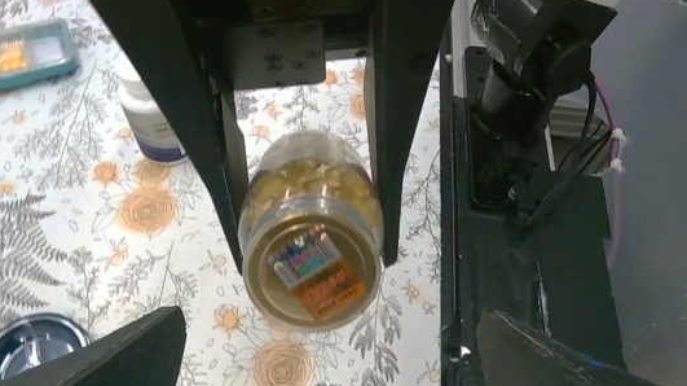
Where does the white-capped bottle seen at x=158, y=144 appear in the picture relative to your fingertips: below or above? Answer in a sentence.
The white-capped bottle seen at x=158, y=144 appears above the fingertips in the picture.
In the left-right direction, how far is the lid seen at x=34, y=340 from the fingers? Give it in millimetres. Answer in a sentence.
Lining my fingers up with the lid seen at x=34, y=340 takes a sideways move of 200 mm left.
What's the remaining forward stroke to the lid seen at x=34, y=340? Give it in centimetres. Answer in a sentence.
The lid seen at x=34, y=340 lies ahead of the gripper tips, along the gripper axis, by 8.9 cm.
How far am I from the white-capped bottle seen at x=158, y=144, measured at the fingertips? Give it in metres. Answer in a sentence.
The white-capped bottle seen at x=158, y=144 is located 0.308 m from the end effector's fingertips.
